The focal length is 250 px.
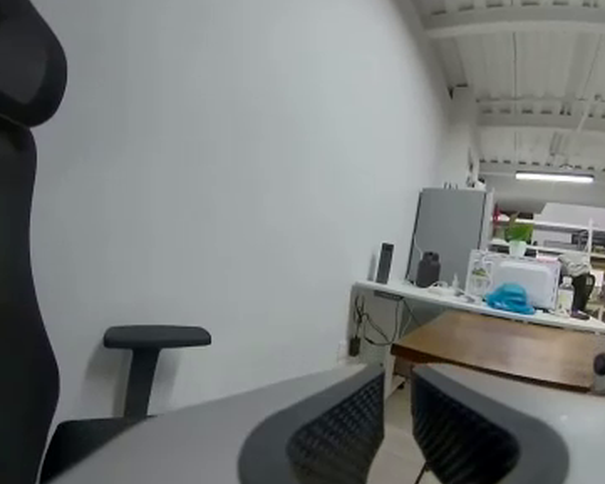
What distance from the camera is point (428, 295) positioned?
1.020 meters

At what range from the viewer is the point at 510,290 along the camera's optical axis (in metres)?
0.833

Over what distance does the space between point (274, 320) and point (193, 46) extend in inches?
34.26

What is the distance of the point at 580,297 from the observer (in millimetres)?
1338

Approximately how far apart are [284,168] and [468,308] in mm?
886

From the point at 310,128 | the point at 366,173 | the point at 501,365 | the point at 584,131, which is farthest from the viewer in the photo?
the point at 584,131

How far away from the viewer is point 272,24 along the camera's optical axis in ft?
2.324

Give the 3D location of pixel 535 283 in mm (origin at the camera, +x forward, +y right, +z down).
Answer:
(795, 1006, 200)

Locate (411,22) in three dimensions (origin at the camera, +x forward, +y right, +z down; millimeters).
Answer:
(1304, 630, -1547)

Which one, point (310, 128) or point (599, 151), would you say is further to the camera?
point (599, 151)

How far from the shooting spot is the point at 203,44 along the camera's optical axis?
59.8 cm

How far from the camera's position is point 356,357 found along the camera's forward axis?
4.252 ft

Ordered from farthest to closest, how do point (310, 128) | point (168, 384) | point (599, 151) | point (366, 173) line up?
1. point (599, 151)
2. point (366, 173)
3. point (310, 128)
4. point (168, 384)

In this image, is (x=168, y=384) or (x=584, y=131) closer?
(x=168, y=384)

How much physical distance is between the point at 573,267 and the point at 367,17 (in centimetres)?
244.9

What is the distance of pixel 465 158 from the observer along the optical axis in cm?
193.6

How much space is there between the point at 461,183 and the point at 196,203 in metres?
2.153

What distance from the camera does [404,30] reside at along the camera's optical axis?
4.134 feet

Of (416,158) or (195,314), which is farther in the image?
(416,158)

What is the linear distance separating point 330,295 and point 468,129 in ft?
6.963

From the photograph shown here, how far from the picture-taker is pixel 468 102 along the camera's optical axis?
195.3cm

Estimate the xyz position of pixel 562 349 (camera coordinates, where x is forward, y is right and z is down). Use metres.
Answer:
(0.397, 0.644, 0.299)

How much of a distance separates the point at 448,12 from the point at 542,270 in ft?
6.535
